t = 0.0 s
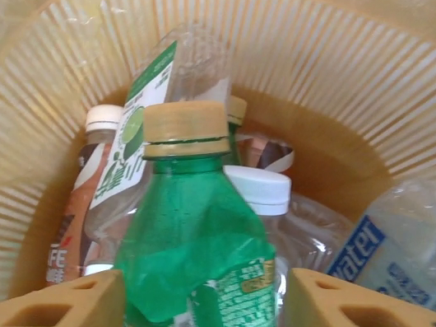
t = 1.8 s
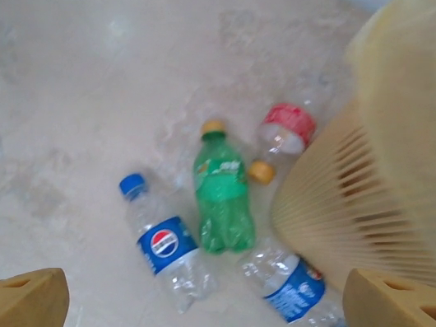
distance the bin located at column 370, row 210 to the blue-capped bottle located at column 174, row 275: 8.0 in
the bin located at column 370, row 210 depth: 7.5 in
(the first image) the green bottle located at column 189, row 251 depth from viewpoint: 3.6 in
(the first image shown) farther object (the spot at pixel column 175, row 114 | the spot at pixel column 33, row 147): the spot at pixel column 33, row 147
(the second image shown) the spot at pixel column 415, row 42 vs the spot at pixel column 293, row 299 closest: the spot at pixel column 415, row 42
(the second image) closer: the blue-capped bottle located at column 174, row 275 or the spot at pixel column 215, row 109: the blue-capped bottle located at column 174, row 275
